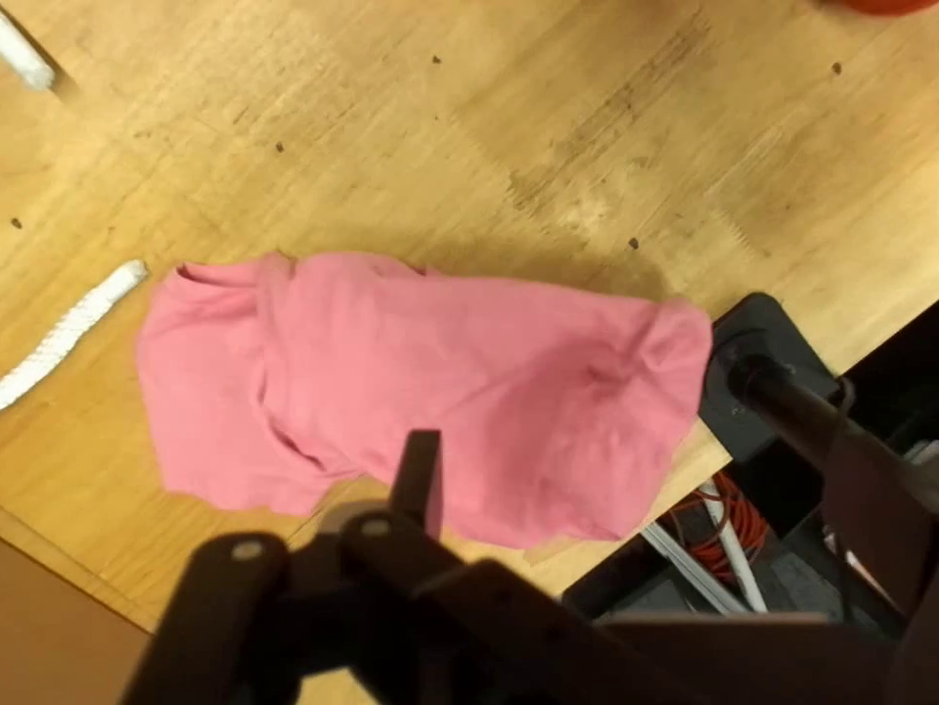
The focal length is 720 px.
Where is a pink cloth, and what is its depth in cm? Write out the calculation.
Position in the image: (318, 353)
Edge pixels: (137, 360), (687, 432)
Apparent size = √((687 - 137)² + (432 - 360)²) = 555 px
Physical size ≈ 30.5 cm
Depth = focal length · physical size / apparent size = 720 · 30.5 / 555 = 39.6 cm
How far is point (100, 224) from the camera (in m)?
0.378
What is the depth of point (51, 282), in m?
0.385
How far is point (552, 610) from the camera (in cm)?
8.9
